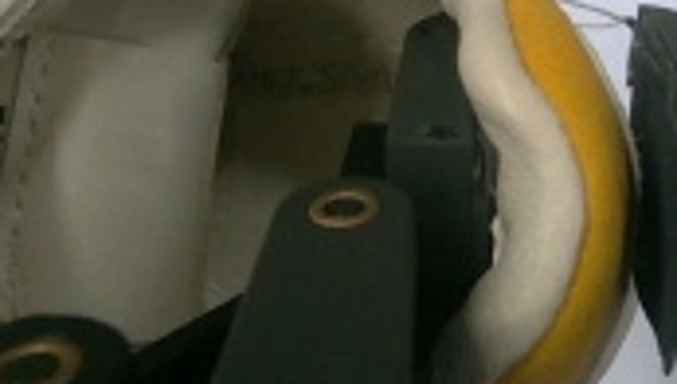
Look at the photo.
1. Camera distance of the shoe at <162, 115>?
Roughly 3.7 inches from the viewpoint.
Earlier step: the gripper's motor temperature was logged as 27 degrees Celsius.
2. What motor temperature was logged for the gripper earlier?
The motor temperature was logged as 27 degrees Celsius.
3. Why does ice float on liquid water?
Ice floats because it is less dense than liquid water.
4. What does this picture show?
A close-up of dark gripper parts with brass-coloured rings reaching into what looks like a pale-lined shoe with a padded edge.
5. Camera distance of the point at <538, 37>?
Around 3.3 inches.
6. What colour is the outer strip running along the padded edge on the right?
Yellow-orange
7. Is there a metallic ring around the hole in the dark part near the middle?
Yes, there is.
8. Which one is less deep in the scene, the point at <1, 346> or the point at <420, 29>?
Should be the point at <1, 346>.
